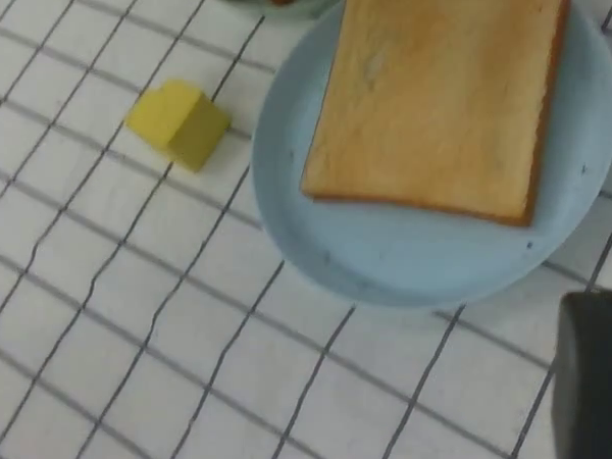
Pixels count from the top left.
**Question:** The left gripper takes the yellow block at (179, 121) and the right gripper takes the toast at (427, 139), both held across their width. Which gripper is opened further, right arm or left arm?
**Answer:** right arm

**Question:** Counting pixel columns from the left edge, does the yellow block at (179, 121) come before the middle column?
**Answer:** yes

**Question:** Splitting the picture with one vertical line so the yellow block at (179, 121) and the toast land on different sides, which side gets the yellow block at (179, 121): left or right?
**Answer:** left

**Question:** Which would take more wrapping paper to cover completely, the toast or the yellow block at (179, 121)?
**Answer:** the toast

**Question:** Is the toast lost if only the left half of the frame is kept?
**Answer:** yes

